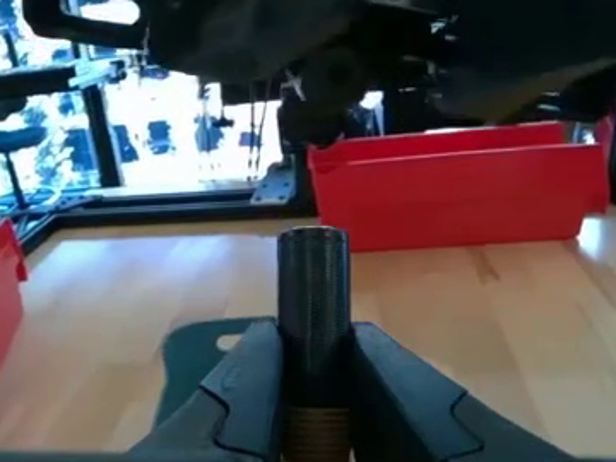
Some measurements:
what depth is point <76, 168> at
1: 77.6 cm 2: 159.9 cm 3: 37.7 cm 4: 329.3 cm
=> 4
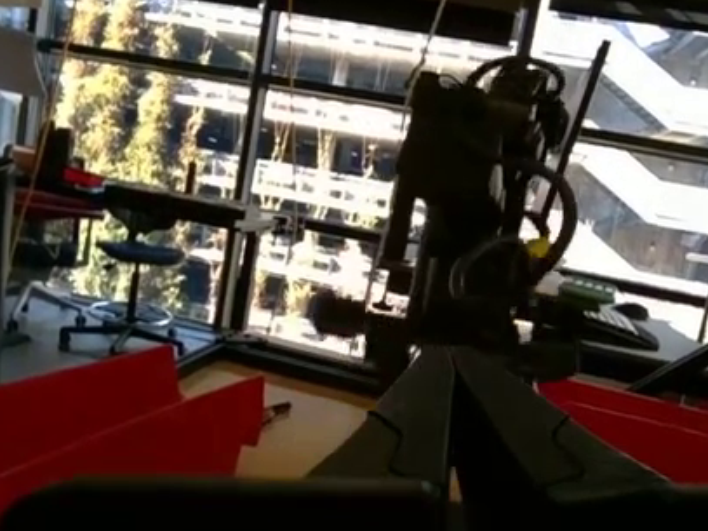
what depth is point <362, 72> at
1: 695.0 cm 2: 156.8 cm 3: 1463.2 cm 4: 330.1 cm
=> 4
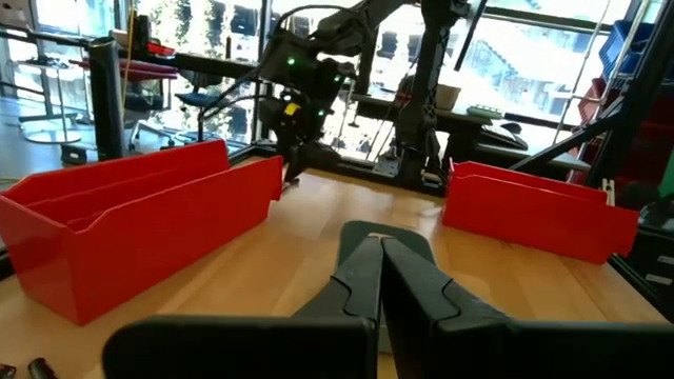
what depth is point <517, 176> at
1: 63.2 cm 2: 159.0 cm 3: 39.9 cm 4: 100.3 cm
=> 1
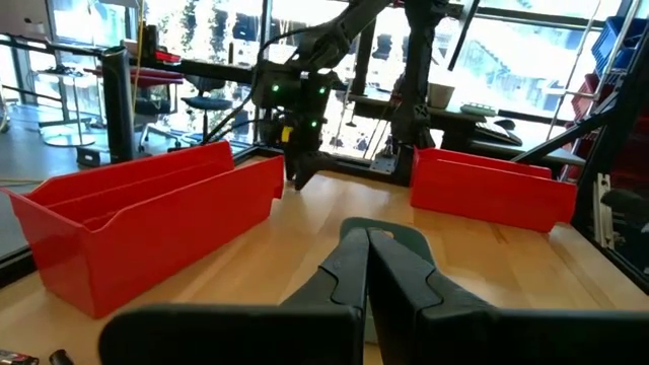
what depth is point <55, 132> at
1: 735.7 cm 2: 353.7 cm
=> 2
